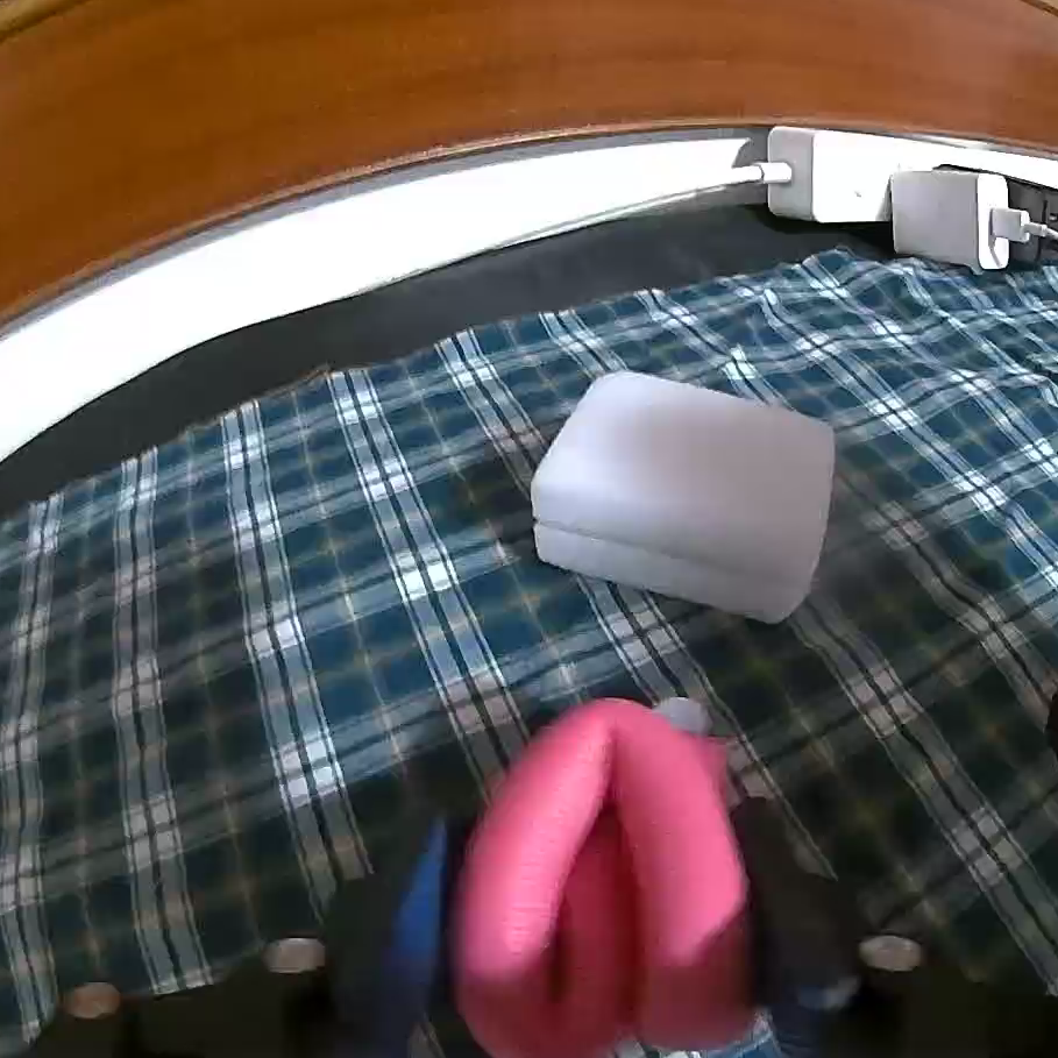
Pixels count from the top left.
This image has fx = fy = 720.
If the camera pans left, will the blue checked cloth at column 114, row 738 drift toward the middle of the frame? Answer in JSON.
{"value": "yes"}
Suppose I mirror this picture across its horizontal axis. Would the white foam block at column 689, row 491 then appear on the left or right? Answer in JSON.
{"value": "right"}
